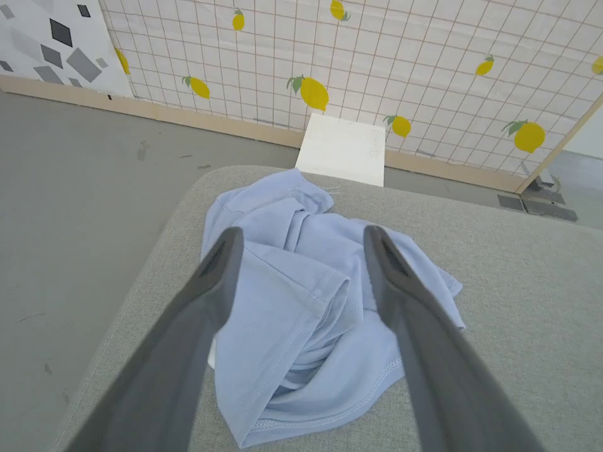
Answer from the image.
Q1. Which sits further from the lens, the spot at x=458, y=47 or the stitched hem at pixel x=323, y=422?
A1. My answer is the spot at x=458, y=47.

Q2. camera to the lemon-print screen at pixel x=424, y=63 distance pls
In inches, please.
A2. It's about 28.1 inches away.

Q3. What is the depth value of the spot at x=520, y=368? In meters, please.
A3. 0.292 meters or so.

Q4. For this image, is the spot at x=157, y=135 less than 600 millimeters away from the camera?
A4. no

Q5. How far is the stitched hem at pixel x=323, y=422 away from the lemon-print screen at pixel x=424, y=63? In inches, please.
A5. Around 30.2 inches, point to point.

